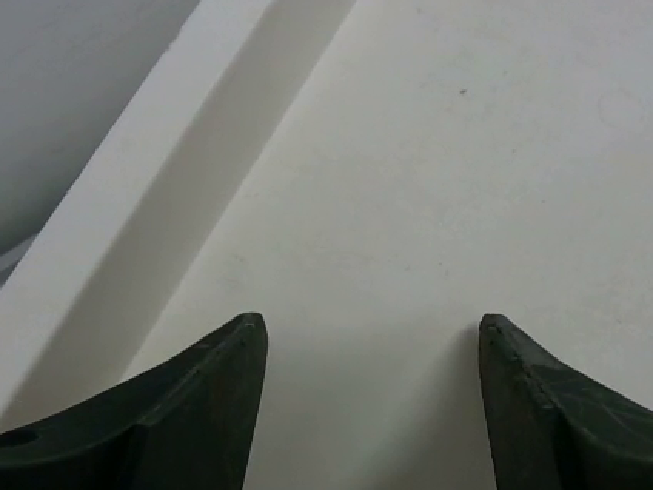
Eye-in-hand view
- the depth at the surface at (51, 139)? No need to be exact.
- 42 cm
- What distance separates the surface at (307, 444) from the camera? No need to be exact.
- 15 cm
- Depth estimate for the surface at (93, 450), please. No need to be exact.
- 7 cm
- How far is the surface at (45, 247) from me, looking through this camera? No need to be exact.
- 13 cm
